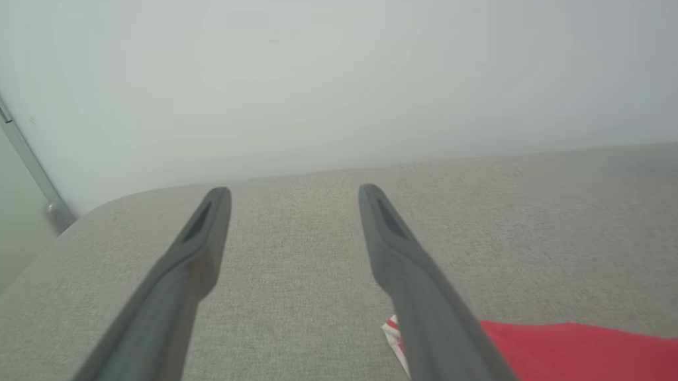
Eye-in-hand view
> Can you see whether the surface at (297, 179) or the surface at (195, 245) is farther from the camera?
The surface at (297, 179).
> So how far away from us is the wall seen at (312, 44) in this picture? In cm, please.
54 cm.
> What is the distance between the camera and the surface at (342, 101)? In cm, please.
59 cm.
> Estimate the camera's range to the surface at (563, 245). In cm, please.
30 cm.
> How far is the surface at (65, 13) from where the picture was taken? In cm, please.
49 cm.
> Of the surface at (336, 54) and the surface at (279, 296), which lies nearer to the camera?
The surface at (279, 296).
